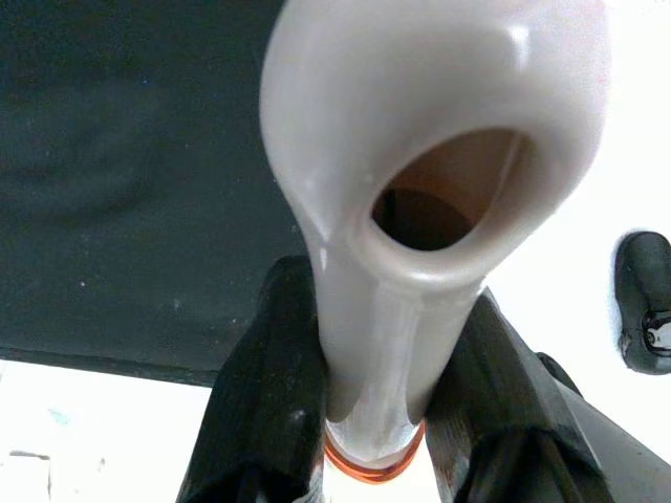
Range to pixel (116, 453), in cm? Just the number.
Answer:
76.7
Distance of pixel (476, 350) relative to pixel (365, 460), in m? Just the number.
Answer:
0.048
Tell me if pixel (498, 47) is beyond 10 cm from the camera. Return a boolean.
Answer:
False
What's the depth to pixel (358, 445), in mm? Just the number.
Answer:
90
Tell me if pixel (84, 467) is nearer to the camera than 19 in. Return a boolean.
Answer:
False
